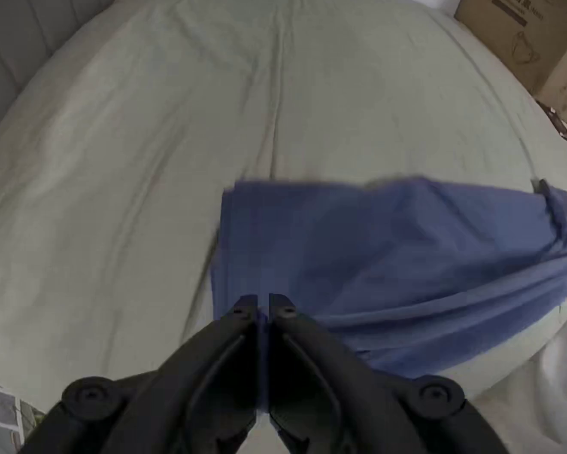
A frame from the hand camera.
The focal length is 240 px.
From the viewpoint of this photo, pixel <302, 186> is 213 millimeters away.
Of pixel <274, 74> and pixel <80, 31>, the more remote from the camera is pixel <80, 31>.
From the viewpoint of this photo, pixel <280, 190> is 207 millimeters away.
